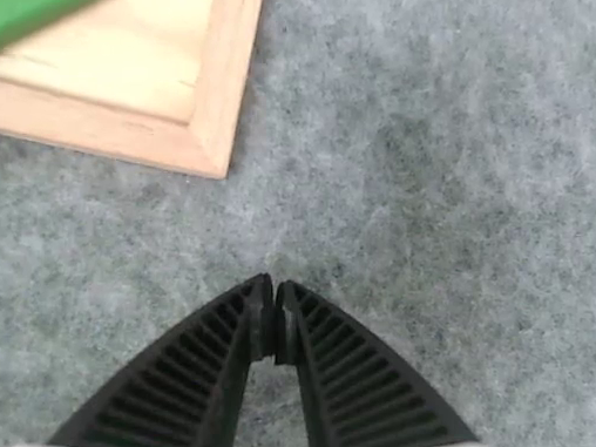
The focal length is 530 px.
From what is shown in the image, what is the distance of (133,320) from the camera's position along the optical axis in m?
0.129

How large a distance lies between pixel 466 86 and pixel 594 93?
1.89 inches

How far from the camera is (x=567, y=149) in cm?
16.8

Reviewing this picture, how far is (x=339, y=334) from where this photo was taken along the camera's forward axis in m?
0.109

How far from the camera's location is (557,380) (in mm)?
171

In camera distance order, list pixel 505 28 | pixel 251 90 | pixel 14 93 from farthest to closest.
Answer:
pixel 505 28 > pixel 251 90 > pixel 14 93

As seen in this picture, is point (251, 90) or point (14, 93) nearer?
point (14, 93)

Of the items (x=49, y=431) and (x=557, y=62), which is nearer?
(x=49, y=431)

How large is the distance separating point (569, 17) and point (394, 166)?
0.078 metres

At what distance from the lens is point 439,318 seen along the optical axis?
0.155 meters

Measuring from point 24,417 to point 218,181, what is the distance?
2.72 inches

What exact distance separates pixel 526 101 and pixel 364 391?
0.366 ft

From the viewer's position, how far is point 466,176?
0.513ft

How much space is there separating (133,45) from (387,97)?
0.068 m

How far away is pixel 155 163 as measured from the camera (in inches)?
4.72

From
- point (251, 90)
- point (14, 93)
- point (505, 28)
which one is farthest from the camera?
point (505, 28)

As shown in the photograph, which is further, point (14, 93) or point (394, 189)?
point (394, 189)

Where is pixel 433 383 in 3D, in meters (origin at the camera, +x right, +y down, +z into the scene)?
(0.039, 0.046, 0.156)

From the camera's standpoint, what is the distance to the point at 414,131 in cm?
15.0

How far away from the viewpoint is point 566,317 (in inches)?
6.73

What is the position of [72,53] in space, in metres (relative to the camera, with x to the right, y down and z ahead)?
(-0.050, -0.038, 0.118)

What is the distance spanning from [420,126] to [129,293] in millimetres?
90

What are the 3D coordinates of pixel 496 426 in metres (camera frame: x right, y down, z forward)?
(0.060, 0.061, 0.164)
